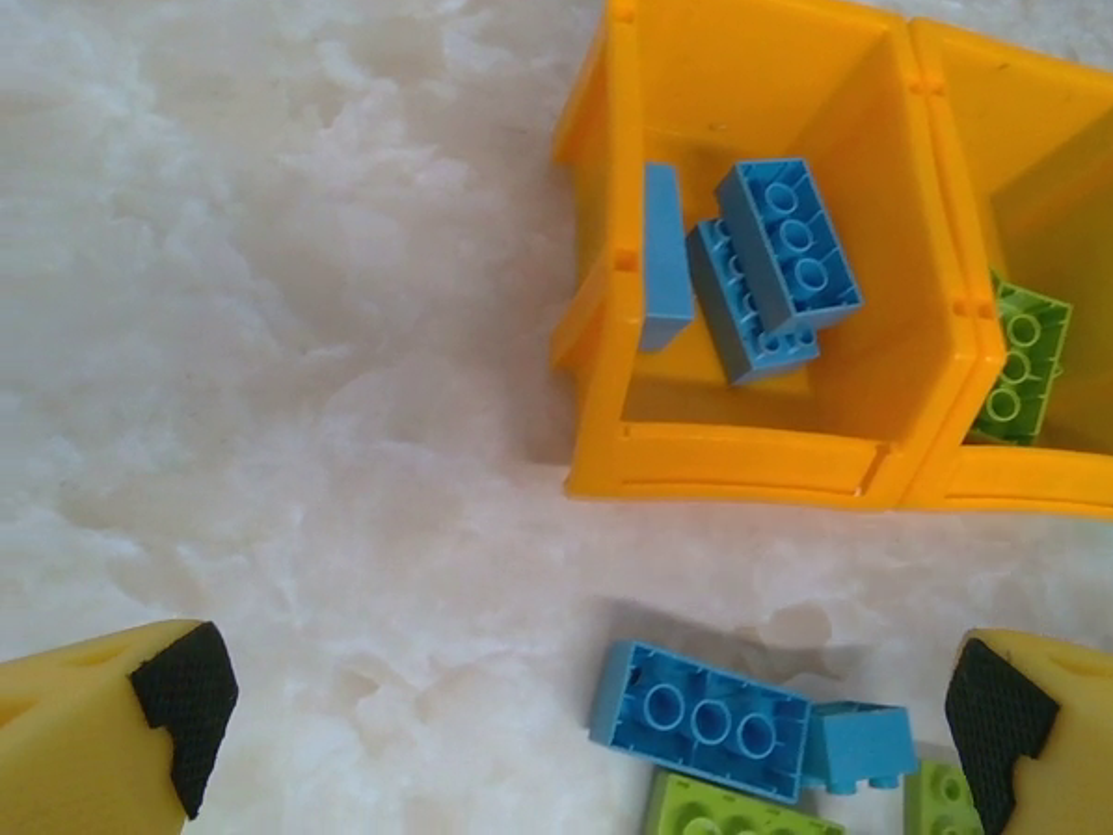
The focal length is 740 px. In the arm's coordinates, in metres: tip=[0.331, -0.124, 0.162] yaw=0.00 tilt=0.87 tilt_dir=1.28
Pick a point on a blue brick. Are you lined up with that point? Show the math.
Blue brick: pixel (702, 722)
Going straight down, the gripper lands at: (430, 670)
Gap right in the picture ≈ 0.083 m
Gap up in the picture ≈ -0.015 m
Picture right, in the arm's axes = (cos(yaw), sin(yaw)) = (cos(0.00), sin(0.00)) = (1.000, 0.000)
Picture up, in the arm's axes = (-sin(yaw), cos(yaw)) = (0.000, 1.000)
Move = gap right * picture right + gap up * picture up = 0.083 * (1.000, 0.000) + (-0.015) * (0.000, 1.000) = (0.083, -0.015) m
New position = tip + move = (0.331, -0.124) + (0.083, -0.015) = (0.414, -0.139) m
Length of the move = sqrt(0.083^2 + (-0.015)^2) = 0.084 m
Lined up (within 0.02 m)? 0.084 >= 0.02, so no
